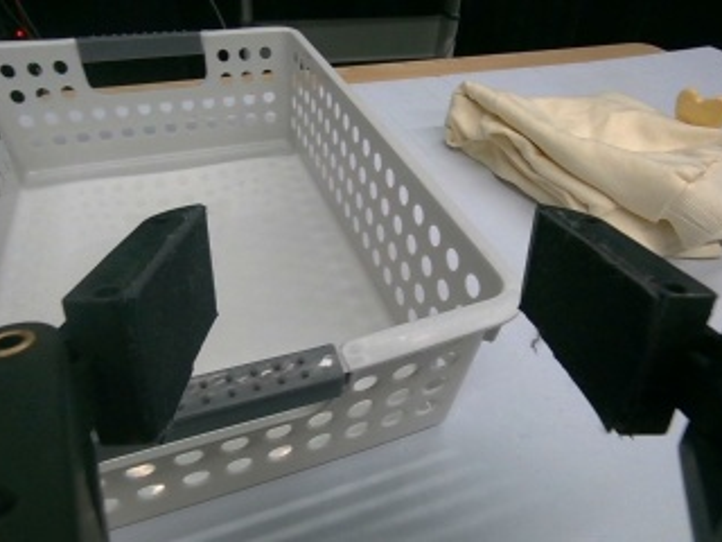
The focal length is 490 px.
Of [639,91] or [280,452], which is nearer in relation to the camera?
[280,452]

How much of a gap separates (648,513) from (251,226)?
0.24 meters

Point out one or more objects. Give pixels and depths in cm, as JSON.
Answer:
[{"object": "garment", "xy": [614, 159], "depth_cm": 29.4}]

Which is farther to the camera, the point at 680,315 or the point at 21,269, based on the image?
the point at 21,269

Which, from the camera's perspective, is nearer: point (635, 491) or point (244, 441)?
point (244, 441)

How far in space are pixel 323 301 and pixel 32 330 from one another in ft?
0.62

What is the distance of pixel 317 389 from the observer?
0.13 meters

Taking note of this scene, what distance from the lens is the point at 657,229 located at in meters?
0.29

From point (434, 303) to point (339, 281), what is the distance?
80 mm

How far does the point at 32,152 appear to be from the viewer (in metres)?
0.32

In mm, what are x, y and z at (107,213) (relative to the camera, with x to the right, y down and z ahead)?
(-161, -36, 304)

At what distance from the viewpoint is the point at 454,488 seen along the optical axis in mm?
190

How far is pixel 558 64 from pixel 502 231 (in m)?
0.36

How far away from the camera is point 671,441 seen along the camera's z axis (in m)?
0.21

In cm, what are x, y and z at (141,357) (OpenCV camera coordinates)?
(-3.4, 1.3, 7.5)

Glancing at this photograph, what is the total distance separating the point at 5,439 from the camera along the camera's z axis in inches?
2.11

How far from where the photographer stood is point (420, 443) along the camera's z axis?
0.669 ft

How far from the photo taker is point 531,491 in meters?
0.19
